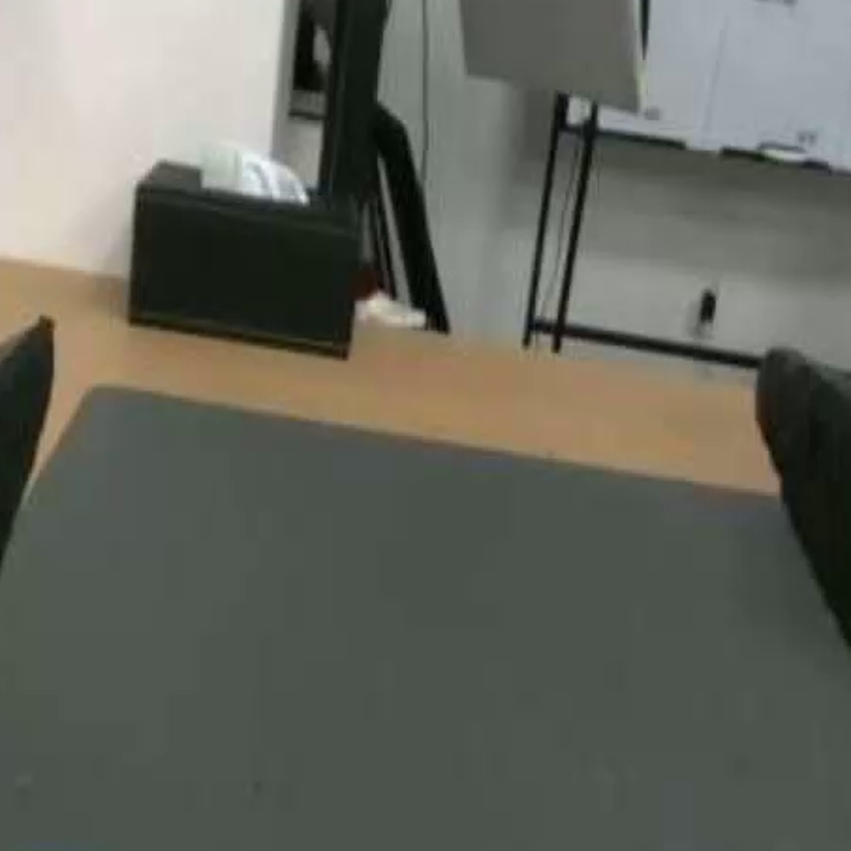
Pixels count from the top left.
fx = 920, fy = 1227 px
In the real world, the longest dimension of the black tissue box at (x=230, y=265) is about 190 millimetres.
